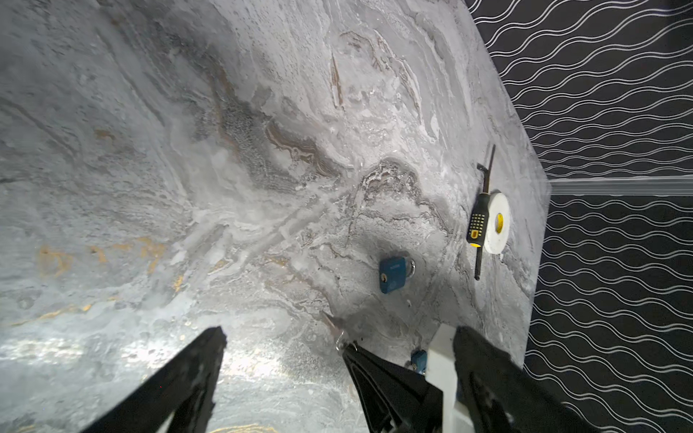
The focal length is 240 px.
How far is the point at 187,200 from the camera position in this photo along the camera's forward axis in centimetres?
17.8

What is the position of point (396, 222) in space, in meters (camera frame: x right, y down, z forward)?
(0.075, 0.024, 0.322)

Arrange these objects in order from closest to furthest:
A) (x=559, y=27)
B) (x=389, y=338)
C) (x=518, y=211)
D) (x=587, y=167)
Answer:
(x=389, y=338)
(x=559, y=27)
(x=518, y=211)
(x=587, y=167)

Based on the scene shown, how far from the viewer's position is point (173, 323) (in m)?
0.176

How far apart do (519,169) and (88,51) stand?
74.8cm

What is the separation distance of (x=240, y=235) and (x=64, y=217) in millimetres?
100

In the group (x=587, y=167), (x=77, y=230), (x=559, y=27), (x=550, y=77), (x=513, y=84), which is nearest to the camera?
(x=77, y=230)

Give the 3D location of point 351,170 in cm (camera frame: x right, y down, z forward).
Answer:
(1.3, -3.4, 27.1)

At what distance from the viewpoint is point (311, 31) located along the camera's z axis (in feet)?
0.772

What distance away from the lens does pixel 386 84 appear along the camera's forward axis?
300 mm

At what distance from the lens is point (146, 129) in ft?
0.533

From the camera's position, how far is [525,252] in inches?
25.53

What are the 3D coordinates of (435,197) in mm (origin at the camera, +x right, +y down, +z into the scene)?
(148, -7, 376)

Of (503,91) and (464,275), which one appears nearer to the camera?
(464,275)

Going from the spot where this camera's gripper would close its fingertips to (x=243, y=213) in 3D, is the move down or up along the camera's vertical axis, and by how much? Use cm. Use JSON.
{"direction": "up", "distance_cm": 4.2}

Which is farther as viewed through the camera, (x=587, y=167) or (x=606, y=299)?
(x=587, y=167)

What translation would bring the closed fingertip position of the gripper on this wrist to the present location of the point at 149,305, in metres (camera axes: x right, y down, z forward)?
(-0.131, 0.016, 0.073)

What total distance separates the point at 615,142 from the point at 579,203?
0.735 feet

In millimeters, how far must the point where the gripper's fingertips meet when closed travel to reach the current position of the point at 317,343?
181

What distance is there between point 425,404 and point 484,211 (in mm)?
337

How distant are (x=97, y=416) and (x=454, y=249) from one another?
44.3 cm

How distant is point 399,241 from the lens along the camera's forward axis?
32.7 cm

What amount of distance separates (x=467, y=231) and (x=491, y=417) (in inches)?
16.08

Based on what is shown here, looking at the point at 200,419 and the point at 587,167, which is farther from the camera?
the point at 587,167

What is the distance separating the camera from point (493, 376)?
7.3 cm

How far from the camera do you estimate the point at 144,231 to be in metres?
0.164

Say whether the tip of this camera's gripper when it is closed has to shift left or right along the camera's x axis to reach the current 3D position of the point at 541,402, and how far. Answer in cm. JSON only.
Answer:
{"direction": "right", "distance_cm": 5.3}
